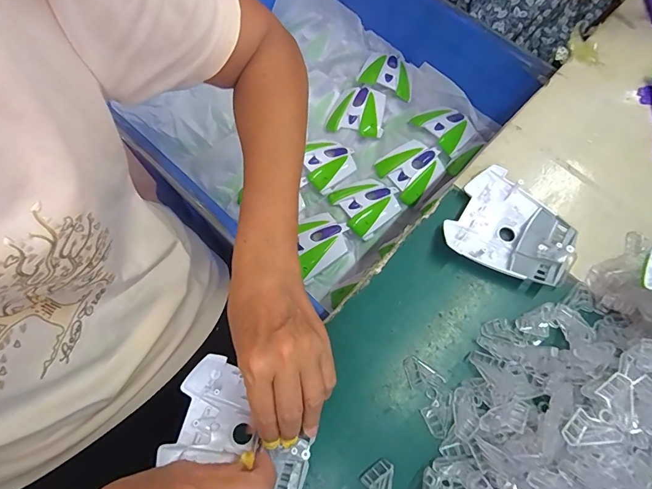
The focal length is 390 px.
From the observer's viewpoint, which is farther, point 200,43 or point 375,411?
point 375,411

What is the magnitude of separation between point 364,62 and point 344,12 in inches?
4.35

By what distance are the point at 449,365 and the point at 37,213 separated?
329mm

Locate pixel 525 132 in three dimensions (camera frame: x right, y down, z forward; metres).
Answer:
(0.222, -0.125, 0.436)

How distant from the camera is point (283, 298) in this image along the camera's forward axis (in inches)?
11.32

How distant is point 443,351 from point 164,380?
0.312 meters

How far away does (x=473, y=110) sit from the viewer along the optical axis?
0.664 metres

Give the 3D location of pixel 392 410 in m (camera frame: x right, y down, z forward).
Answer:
(0.056, 0.141, 0.334)

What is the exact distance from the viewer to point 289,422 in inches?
10.89

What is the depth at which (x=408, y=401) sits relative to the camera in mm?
336

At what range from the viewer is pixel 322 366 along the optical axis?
11.26 inches

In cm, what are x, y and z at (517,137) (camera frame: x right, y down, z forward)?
(21.3, -11.9, 43.5)

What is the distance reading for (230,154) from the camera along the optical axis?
2.061ft

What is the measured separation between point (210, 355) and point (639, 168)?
18.63 inches

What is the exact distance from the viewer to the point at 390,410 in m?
0.334

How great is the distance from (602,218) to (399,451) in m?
0.306

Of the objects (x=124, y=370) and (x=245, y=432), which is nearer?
(x=245, y=432)

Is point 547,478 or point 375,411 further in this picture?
point 375,411

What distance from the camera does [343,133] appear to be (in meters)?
0.659

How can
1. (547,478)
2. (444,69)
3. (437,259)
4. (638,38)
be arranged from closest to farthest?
(547,478) < (437,259) < (638,38) < (444,69)

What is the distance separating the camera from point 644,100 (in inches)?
17.88

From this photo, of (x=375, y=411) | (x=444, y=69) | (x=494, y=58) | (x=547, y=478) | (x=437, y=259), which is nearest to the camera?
(x=547, y=478)

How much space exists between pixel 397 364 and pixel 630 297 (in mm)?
217
